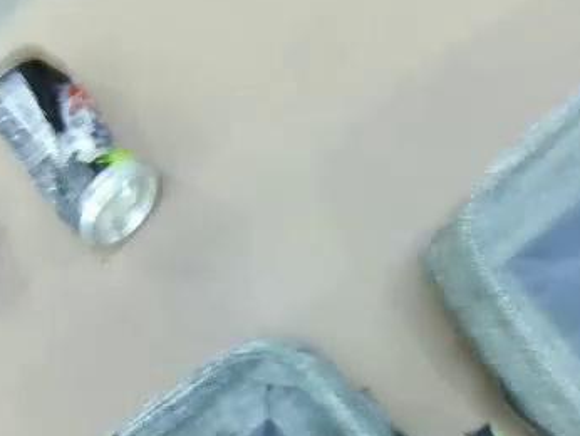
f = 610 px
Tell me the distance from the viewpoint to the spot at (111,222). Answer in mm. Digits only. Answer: 308
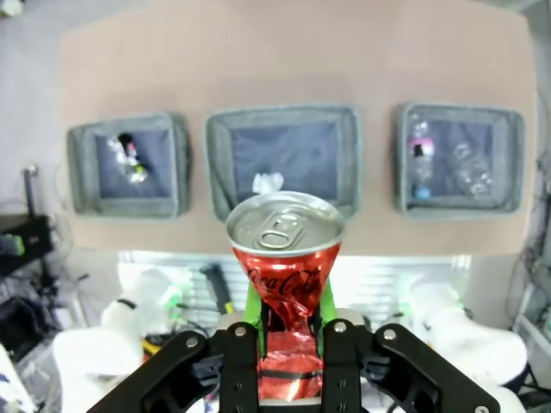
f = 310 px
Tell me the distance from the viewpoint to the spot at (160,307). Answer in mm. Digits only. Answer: 828
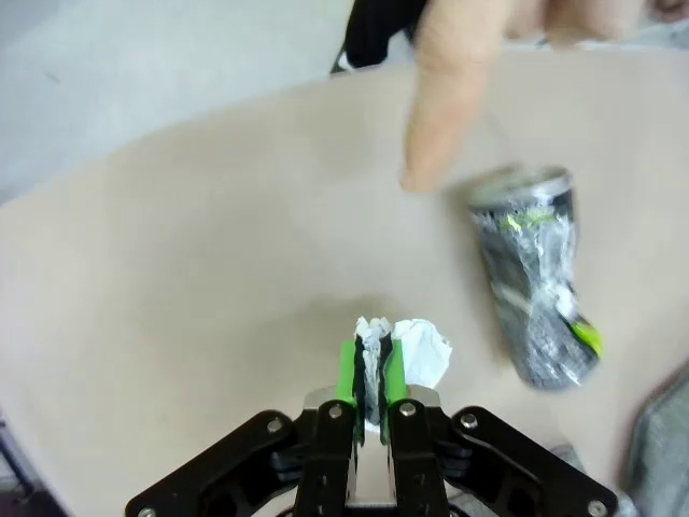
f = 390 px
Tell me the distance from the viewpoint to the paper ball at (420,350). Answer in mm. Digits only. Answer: 153
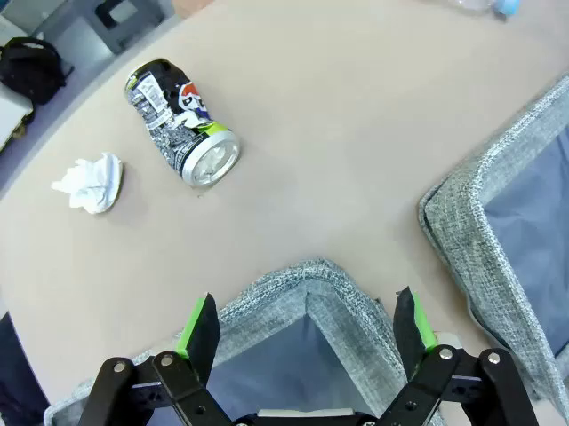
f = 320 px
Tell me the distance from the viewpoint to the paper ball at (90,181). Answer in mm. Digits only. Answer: 250
